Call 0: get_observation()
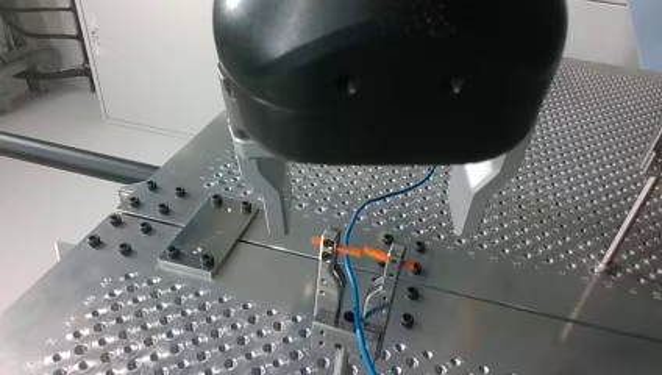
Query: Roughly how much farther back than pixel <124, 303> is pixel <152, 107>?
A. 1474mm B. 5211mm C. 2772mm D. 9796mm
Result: A. 1474mm
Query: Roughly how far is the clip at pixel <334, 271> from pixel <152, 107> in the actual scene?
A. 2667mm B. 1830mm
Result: B. 1830mm
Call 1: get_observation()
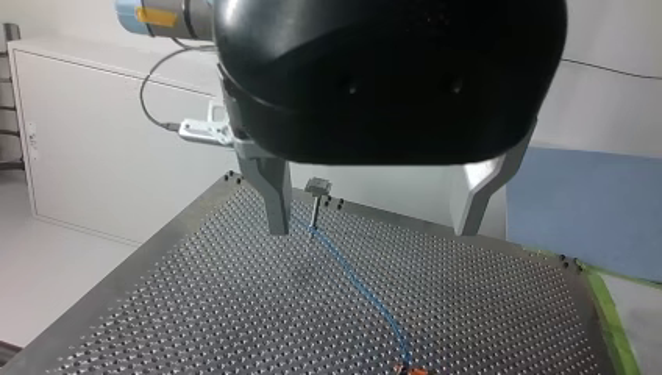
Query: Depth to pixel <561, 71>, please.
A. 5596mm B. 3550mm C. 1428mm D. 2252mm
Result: C. 1428mm
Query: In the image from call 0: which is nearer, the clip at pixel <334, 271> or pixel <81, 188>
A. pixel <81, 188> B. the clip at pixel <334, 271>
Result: B. the clip at pixel <334, 271>
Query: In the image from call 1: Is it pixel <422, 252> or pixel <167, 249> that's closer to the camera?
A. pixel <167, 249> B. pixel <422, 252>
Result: A. pixel <167, 249>
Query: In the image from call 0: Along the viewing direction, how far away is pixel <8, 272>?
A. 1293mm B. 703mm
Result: A. 1293mm
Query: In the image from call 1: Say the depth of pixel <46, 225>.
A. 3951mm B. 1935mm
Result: B. 1935mm
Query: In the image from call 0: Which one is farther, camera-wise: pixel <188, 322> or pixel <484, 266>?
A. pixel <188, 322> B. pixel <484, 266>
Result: B. pixel <484, 266>
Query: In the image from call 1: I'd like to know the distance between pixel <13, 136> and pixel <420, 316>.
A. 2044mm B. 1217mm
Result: A. 2044mm
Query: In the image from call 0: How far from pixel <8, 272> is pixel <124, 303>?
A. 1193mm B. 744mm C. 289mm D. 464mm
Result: A. 1193mm
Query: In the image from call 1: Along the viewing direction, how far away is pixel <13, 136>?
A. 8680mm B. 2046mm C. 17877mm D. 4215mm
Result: B. 2046mm
